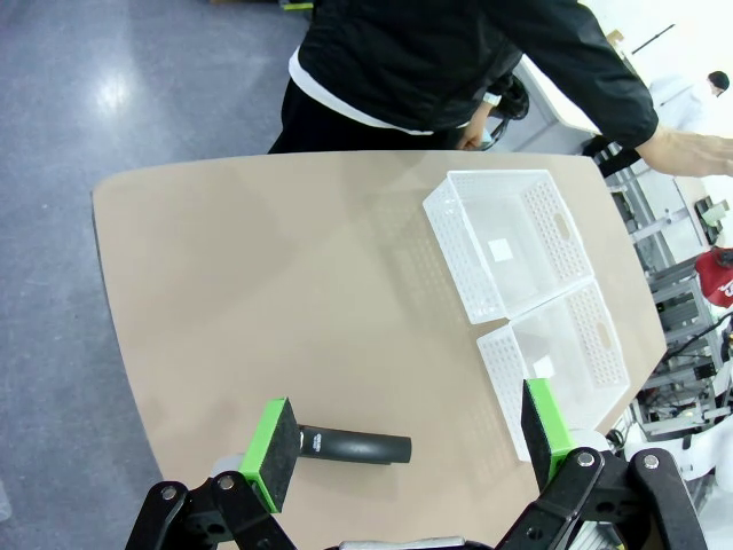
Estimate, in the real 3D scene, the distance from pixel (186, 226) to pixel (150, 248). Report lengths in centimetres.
~4.6 centimetres

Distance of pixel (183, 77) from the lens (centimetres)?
~146.7 centimetres

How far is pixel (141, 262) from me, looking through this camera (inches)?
~14.7 inches

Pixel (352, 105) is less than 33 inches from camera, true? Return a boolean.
true

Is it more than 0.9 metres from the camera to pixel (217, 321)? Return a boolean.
false

